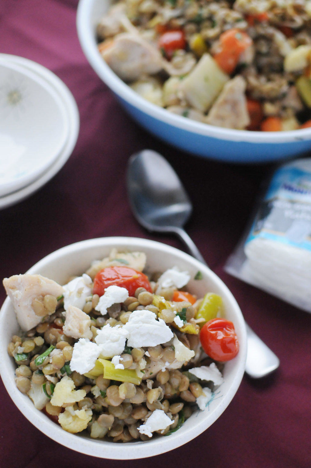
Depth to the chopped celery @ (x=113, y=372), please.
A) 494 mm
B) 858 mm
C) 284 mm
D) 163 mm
C) 284 mm
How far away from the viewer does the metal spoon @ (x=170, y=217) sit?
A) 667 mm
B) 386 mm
B) 386 mm
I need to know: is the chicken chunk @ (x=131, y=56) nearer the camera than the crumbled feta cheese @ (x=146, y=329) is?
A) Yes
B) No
B) No
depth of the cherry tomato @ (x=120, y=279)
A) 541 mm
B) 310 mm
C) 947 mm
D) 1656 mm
B) 310 mm
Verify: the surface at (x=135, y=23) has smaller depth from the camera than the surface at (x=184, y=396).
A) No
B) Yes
A) No
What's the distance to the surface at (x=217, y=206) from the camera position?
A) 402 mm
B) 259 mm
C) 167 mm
A) 402 mm
